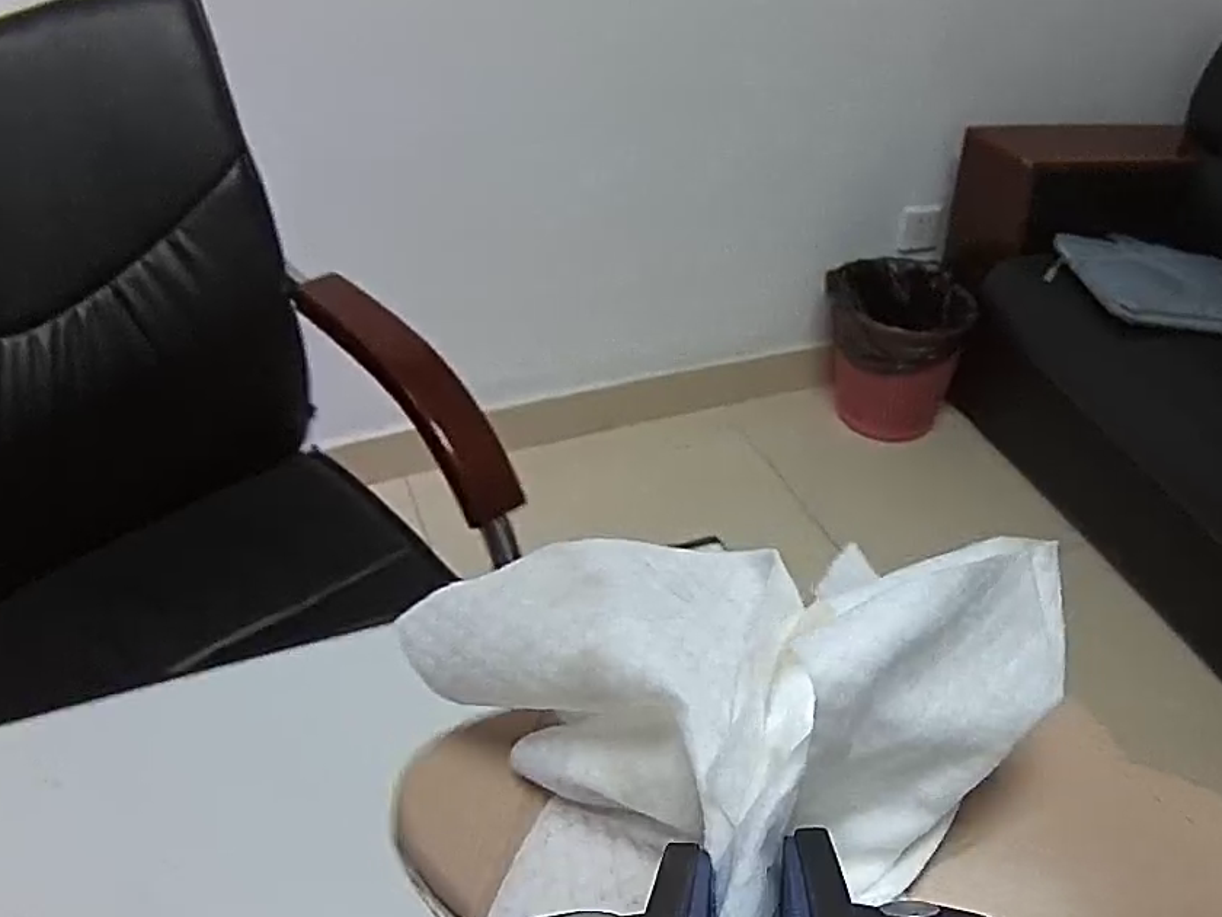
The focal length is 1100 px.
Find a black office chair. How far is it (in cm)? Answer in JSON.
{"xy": [53, 347], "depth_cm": 85.4}
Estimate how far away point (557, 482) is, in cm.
181.2
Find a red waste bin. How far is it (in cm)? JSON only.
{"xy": [896, 361], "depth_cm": 183.9}
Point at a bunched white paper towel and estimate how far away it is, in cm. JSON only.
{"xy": [765, 667], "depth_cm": 16.0}
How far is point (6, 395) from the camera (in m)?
0.830
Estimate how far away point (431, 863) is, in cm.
17.9
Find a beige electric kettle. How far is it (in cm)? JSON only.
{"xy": [1129, 856], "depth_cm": 18.2}
